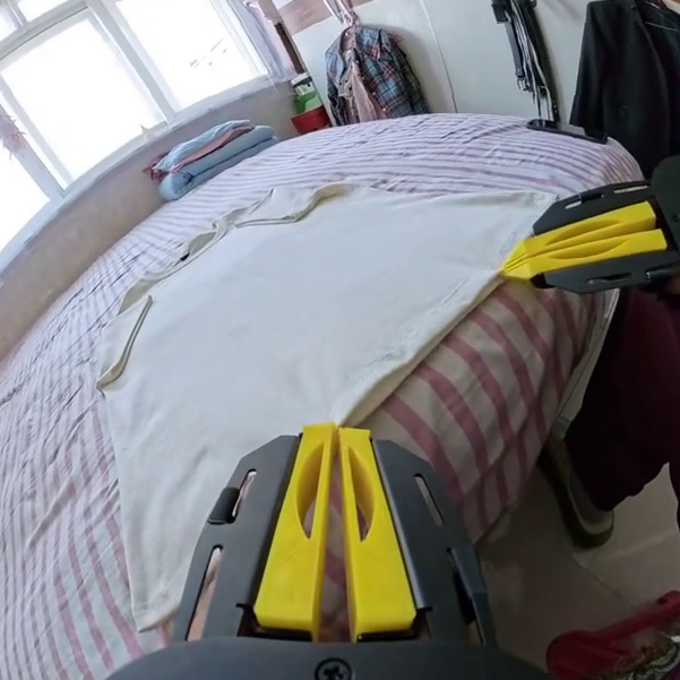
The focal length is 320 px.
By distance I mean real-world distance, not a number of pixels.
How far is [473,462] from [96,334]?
3.215ft

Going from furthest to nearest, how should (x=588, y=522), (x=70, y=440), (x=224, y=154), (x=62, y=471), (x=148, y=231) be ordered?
(x=224, y=154) → (x=148, y=231) → (x=588, y=522) → (x=70, y=440) → (x=62, y=471)

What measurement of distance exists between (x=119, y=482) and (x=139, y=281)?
25.38 inches

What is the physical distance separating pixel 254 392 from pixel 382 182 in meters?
0.566

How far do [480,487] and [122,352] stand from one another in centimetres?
65.1

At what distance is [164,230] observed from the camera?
1.286m

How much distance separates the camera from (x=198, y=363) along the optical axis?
41.5 centimetres

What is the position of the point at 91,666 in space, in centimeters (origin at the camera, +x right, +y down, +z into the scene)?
(-26.9, 31.8, 14.0)

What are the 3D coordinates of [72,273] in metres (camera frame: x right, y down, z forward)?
(-1.921, -0.632, 1.869)

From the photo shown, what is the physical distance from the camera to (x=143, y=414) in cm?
39.0

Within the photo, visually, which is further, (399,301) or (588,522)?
(588,522)

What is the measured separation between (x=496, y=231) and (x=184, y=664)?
473 mm

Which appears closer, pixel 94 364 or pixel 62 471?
pixel 62 471

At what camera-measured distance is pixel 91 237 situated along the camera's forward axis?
1.908 meters

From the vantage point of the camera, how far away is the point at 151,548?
23.0cm

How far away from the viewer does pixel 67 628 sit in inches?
6.80

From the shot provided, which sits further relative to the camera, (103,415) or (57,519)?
(103,415)

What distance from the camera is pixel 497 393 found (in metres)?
0.293

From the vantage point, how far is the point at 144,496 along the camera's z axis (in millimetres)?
282

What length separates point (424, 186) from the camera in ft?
1.940

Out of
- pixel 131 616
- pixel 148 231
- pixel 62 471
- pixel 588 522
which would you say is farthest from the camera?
pixel 148 231

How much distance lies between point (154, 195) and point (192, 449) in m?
2.554

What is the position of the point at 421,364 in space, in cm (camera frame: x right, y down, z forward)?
(7.3, 2.0, 28.3)
